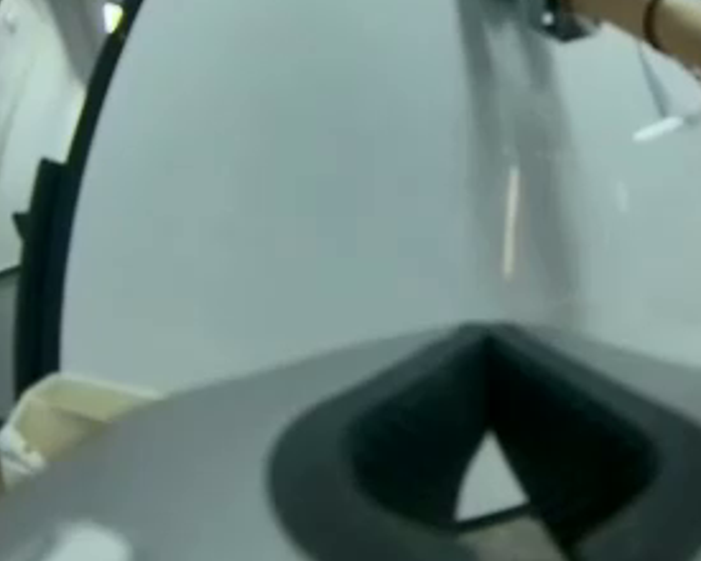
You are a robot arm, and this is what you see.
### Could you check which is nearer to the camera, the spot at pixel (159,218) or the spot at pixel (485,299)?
the spot at pixel (159,218)

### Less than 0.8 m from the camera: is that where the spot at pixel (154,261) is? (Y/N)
Y

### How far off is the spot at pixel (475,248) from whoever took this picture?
0.375 m

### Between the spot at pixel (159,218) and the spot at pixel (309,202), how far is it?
0.126 m

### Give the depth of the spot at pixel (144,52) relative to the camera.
0.305 m

